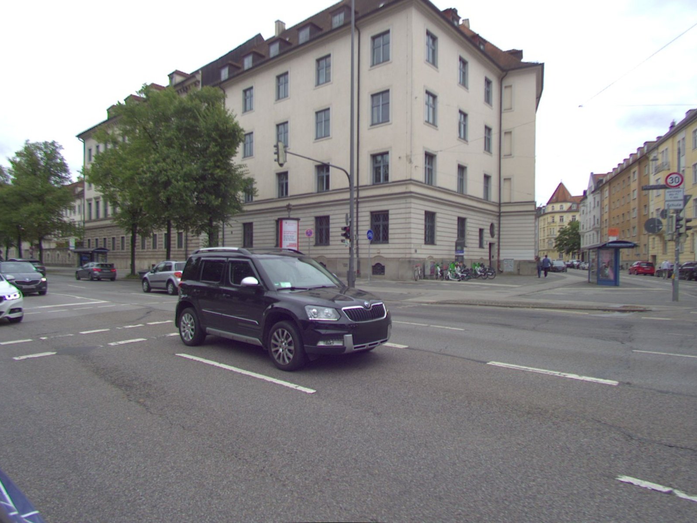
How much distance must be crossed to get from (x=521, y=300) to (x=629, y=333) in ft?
23.0

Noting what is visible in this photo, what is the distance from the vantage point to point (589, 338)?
8.49 m

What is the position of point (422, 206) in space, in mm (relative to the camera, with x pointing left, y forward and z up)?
(-5097, 29981, 3679)

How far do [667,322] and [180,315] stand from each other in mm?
11306

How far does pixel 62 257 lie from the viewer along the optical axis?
74448mm

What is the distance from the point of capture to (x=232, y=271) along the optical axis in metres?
6.84

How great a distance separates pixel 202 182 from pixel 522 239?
91.3ft

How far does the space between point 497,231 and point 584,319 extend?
98.2 ft

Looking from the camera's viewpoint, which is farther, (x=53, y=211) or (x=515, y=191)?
(x=53, y=211)

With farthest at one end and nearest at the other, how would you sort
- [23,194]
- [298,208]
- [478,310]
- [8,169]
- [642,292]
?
[8,169], [23,194], [298,208], [642,292], [478,310]

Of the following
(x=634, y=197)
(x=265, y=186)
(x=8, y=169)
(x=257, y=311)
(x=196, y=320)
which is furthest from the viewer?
(x=634, y=197)

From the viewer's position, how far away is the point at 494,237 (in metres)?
39.7

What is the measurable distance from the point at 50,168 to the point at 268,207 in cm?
3224

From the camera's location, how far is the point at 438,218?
3158 centimetres

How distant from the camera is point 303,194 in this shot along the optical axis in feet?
116

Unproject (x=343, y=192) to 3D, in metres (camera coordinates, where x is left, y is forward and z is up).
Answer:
(0.35, 32.54, 5.02)

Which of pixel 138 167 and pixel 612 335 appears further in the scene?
pixel 138 167

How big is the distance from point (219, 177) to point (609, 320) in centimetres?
2237

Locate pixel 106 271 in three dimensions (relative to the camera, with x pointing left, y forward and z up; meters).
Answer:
(17.89, 31.80, -0.74)

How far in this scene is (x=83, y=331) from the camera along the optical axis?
9.03m

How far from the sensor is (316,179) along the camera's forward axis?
34743mm

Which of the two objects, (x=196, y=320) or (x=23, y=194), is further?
(x=23, y=194)

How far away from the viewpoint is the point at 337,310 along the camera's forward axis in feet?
20.7
